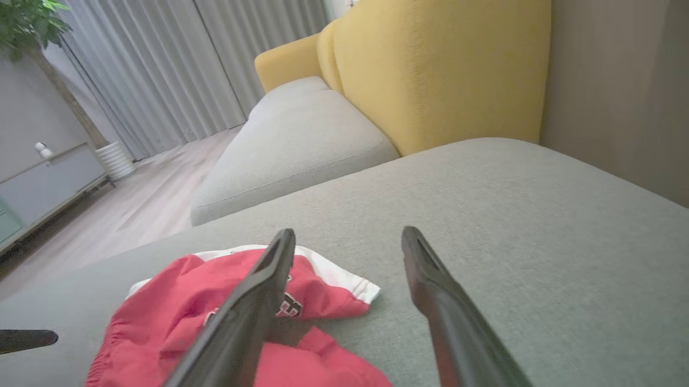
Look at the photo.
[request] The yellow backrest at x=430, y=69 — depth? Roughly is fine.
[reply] 0.5 m
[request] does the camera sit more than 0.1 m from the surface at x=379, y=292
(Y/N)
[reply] Y
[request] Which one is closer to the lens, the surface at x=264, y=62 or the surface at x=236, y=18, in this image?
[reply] the surface at x=264, y=62
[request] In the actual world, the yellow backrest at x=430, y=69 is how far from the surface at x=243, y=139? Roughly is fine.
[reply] 0.7 m
